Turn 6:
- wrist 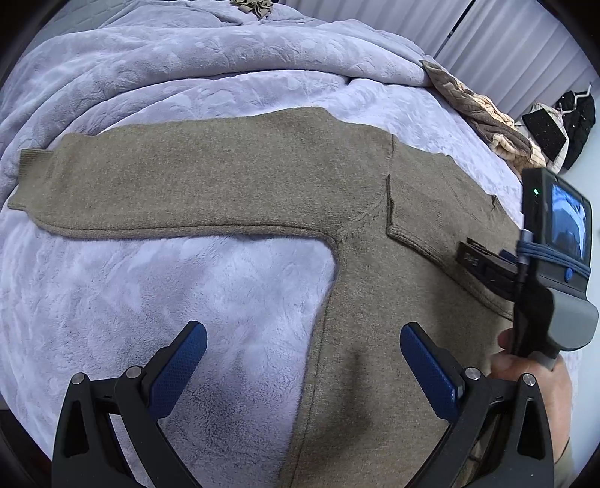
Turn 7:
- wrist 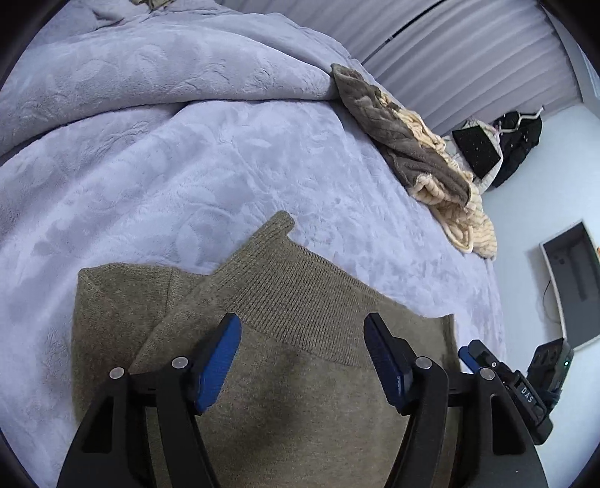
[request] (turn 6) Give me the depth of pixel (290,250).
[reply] Roughly 17.2 centimetres.
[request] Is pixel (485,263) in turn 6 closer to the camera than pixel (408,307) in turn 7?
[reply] Yes.
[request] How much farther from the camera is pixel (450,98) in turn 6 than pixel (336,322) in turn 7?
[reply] 23.7 centimetres.
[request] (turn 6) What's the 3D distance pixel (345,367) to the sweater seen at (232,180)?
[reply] Roughly 16.1 centimetres.
